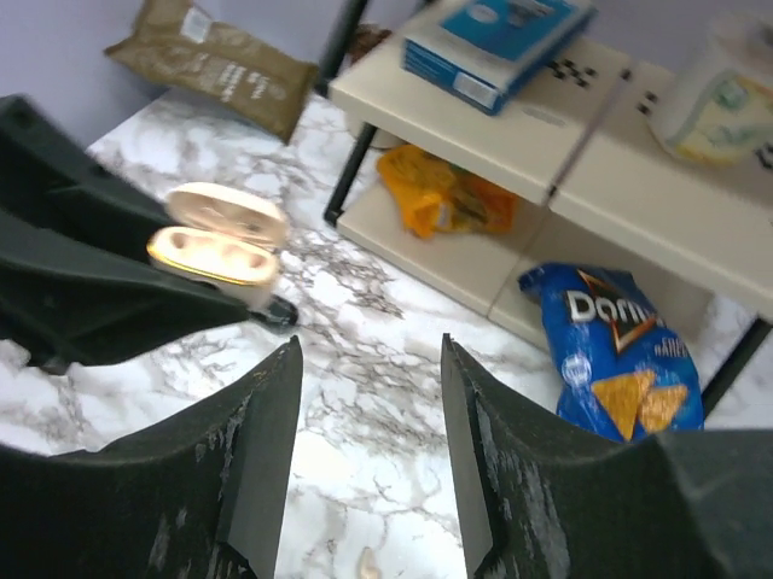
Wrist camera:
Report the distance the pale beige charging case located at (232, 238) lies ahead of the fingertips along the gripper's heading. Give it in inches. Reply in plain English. The axial distance from the jaws to the pale beige charging case located at (232, 238) is 2.7in.
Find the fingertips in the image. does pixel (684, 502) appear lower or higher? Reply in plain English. In the image, pixel (684, 502) appears lower than the fingertips.
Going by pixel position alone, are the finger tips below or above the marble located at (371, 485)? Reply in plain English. The finger tips appear above the marble located at (371, 485) in the shot.
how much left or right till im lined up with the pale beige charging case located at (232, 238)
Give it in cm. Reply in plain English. The lateral move that lines the hand up with the pale beige charging case located at (232, 238) is 6.1cm left.
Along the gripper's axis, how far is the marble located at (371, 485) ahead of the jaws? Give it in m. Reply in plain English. The forward offset of the marble located at (371, 485) from the gripper's fingertips along the approach axis is 0.081m.
